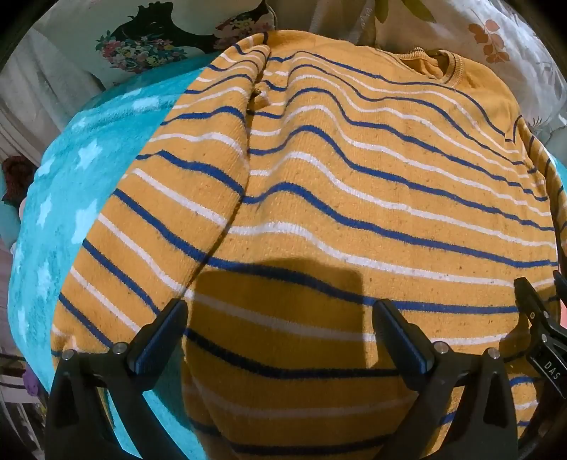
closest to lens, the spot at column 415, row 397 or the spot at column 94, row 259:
the spot at column 415, row 397
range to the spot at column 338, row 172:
0.118 metres
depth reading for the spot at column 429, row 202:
0.119 metres
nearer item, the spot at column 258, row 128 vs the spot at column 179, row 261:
the spot at column 179, row 261
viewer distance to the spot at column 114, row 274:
0.104 metres
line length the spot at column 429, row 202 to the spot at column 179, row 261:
0.157 metres
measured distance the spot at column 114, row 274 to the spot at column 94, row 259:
0.020 metres
